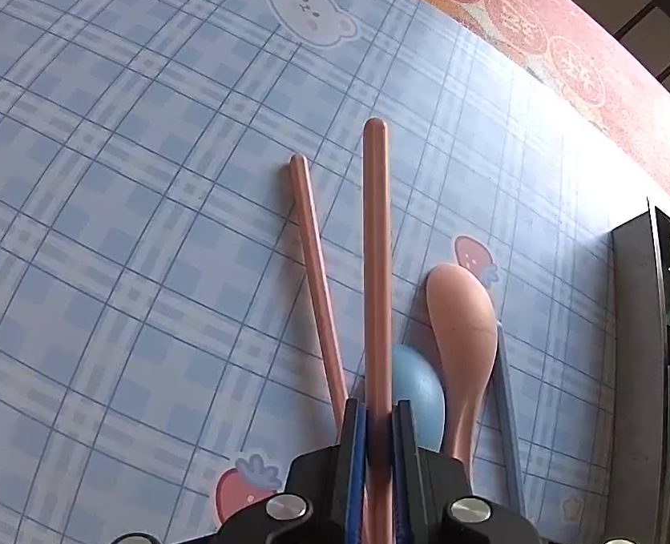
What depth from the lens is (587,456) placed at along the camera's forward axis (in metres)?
0.236

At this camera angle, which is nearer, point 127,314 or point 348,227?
point 127,314

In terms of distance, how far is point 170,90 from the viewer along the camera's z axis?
20.8 cm

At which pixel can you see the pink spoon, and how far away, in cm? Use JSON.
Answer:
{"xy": [464, 347], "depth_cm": 20.6}

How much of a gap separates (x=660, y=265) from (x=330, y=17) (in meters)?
0.255

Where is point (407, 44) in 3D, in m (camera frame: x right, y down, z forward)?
(0.043, -0.143, 0.284)

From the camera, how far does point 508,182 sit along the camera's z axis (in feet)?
0.911

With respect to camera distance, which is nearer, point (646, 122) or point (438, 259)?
point (438, 259)

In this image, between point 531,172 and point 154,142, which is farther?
point 531,172

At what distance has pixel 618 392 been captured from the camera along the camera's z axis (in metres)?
0.258

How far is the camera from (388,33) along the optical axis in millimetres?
281

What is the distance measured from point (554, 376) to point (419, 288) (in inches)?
3.73

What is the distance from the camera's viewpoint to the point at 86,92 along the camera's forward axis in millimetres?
191

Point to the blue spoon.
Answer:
[420, 399]

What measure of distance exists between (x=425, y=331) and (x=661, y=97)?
47.4 centimetres

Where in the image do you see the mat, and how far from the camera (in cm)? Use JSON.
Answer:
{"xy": [59, 235], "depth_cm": 16.9}

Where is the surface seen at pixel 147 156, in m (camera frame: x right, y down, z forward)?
(-0.079, -0.048, 0.194)

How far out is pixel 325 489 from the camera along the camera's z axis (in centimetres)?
8.6

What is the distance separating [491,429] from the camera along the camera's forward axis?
217mm

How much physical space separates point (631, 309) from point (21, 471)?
0.329 m
